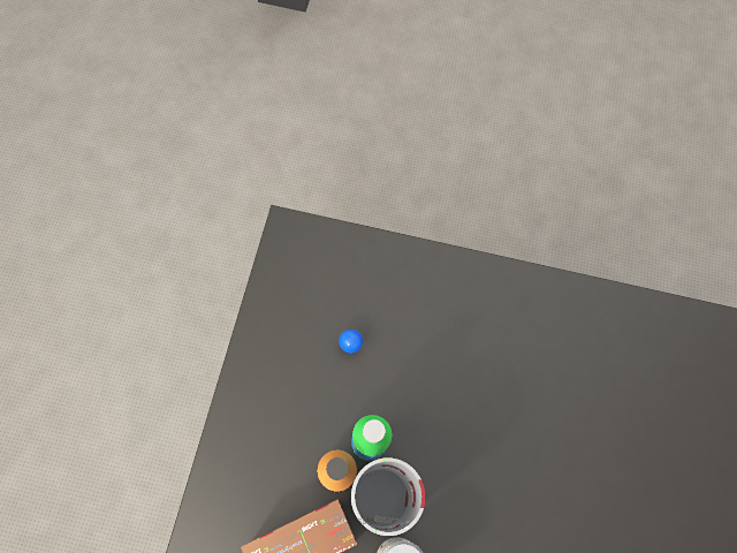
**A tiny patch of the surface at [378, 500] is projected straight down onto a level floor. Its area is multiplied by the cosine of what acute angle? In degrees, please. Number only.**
0

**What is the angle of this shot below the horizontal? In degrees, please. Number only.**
71

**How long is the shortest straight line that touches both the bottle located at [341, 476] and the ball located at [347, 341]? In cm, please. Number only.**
17

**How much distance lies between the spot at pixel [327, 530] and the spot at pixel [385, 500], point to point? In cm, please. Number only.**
14

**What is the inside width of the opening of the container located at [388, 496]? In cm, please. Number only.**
9

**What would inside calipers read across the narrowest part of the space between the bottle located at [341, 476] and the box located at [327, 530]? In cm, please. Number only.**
1

